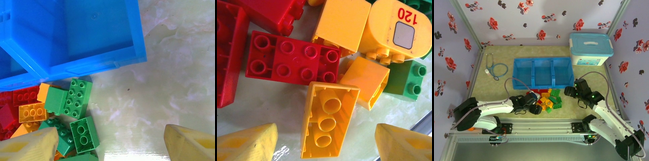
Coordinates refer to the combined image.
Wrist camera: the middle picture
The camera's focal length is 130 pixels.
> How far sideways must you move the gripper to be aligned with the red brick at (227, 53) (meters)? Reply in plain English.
Centering the tool tip on the red brick at (227, 53) calls for a sideways translation of 0.063 meters left.
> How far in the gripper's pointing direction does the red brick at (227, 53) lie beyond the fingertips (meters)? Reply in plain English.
The remaining forward travel before the fingers are even with the red brick at (227, 53) is 0.011 meters.
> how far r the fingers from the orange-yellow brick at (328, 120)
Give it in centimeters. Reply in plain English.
Straight-line range from the fingertips to the orange-yellow brick at (328, 120): 0.3 centimeters.
